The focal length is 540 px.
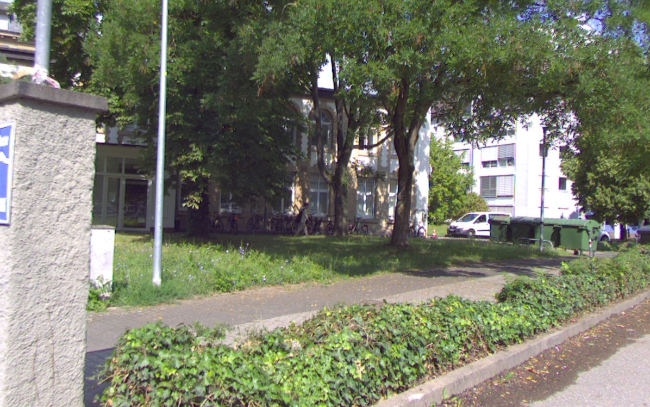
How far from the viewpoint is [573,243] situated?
23.3 meters

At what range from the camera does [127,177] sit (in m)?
23.4

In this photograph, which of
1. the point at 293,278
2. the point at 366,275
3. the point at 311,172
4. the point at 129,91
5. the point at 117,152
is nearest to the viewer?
the point at 293,278

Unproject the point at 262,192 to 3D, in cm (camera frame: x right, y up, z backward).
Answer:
(-180, 30, -1525)

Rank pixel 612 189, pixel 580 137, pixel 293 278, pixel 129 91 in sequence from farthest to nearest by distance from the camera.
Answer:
pixel 612 189 → pixel 580 137 → pixel 129 91 → pixel 293 278

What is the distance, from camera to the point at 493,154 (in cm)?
5917

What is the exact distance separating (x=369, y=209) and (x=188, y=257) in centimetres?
2091

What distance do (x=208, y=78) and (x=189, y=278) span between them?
798 centimetres

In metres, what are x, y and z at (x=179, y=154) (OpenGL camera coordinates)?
(-3.85, 1.23, -13.88)

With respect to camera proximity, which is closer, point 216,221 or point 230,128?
point 230,128

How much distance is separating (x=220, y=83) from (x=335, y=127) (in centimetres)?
1870

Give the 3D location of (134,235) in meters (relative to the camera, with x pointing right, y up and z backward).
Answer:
(-7.12, -1.16, -19.54)

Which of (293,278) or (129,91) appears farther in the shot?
(129,91)

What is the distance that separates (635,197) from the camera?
125 feet

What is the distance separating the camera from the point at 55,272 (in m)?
6.31

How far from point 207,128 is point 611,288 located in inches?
365

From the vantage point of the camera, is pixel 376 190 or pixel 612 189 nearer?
pixel 376 190

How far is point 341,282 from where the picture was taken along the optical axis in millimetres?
9793

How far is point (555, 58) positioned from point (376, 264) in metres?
5.30

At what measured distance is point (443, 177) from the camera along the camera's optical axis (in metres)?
47.1

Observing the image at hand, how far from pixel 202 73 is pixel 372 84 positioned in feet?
17.9

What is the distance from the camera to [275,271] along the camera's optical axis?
9.53 m

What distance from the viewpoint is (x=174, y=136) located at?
43.1 ft
